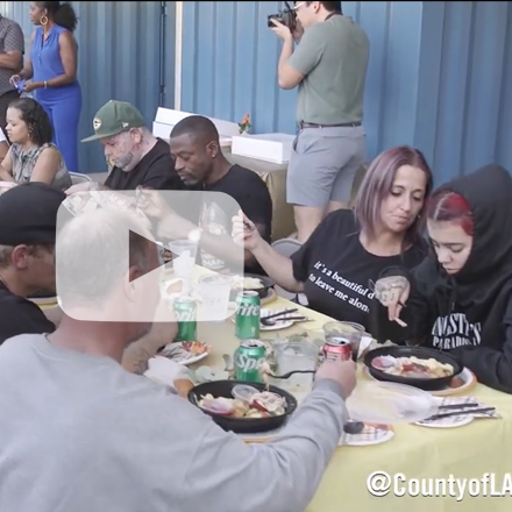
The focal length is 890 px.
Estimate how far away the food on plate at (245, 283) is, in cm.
272.9
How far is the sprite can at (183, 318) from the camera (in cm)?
234.0
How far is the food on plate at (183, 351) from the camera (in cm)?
224.4
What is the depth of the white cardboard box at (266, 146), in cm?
546.5
